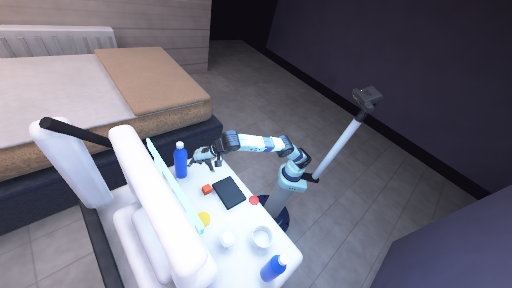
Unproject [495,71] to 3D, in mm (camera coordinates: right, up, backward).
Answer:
(3602, 1090, -2903)

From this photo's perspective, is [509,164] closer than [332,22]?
Yes

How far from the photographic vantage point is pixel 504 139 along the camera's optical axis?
3.06m

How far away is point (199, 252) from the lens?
1.464ft

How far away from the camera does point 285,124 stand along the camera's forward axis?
132.24 inches

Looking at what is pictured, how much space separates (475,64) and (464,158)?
5.271 ft

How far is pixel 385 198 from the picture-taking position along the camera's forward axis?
8.821 feet

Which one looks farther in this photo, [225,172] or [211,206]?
[225,172]

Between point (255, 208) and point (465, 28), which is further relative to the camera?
point (465, 28)

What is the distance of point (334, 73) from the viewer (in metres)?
4.68

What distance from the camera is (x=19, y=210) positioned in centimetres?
138.3

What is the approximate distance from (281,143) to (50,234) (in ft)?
6.56

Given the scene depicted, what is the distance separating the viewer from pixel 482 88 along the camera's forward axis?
120.14 inches

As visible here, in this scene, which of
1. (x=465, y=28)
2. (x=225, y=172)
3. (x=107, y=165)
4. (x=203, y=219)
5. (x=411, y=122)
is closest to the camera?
(x=203, y=219)

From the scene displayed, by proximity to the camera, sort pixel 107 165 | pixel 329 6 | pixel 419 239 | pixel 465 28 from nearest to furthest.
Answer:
1. pixel 107 165
2. pixel 419 239
3. pixel 465 28
4. pixel 329 6

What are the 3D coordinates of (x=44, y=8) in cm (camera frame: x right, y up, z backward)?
(-229.8, 147.3, -209.8)

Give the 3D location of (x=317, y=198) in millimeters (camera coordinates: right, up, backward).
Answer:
(770, -682, -2416)

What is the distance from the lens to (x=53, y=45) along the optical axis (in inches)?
86.45

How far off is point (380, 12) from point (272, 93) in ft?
8.21

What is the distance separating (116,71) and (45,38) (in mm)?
1024

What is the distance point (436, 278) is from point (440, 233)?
53.4 cm

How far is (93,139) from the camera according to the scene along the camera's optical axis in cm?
68.0

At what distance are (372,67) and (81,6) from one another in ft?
15.87
